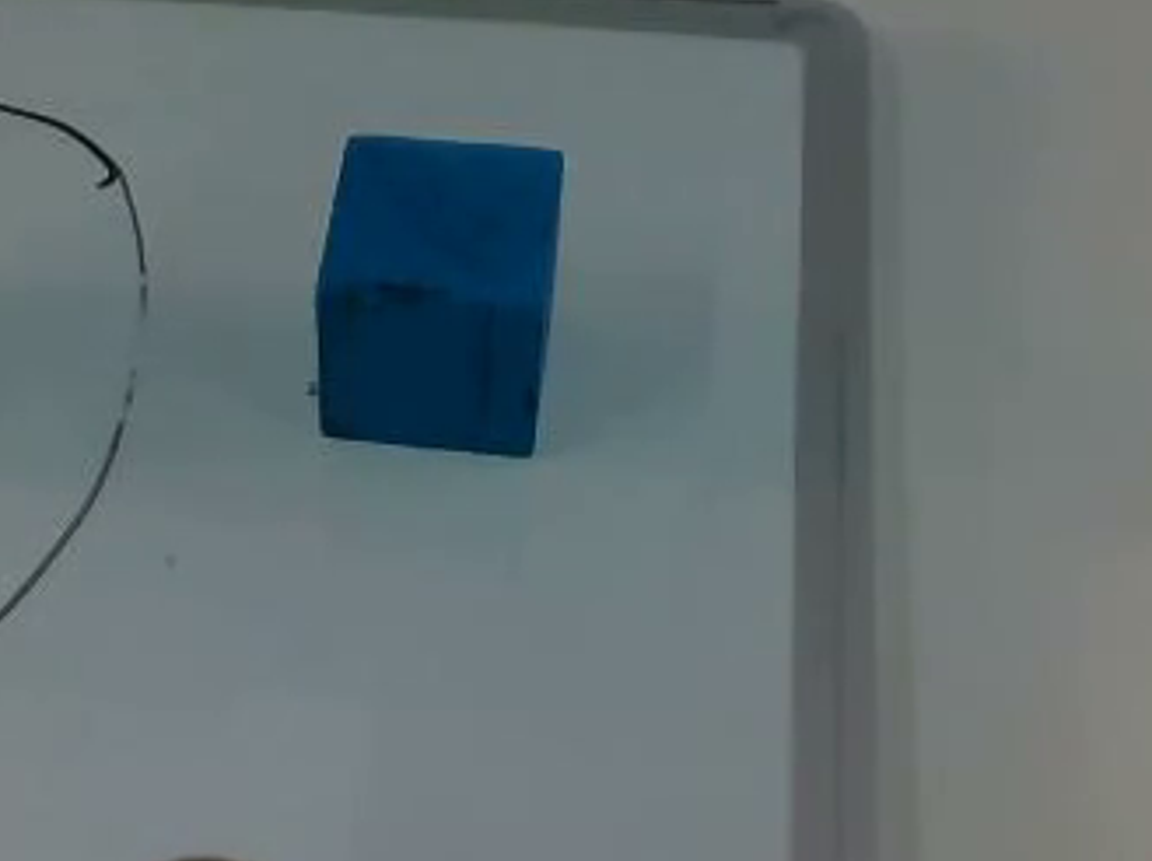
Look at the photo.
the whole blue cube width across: 4.8 cm
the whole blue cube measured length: 6.8 cm
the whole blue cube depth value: 44.1 cm
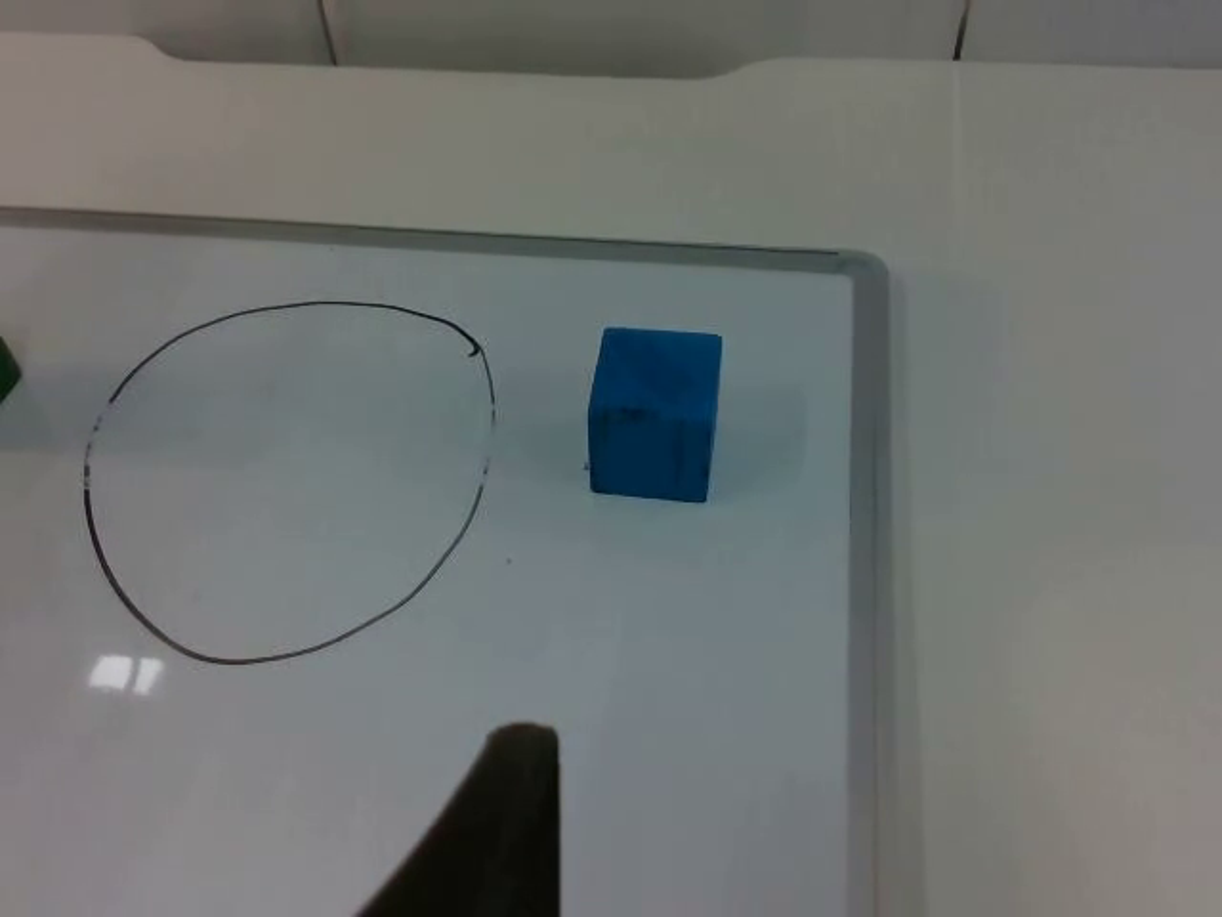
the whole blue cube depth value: 44.2 cm
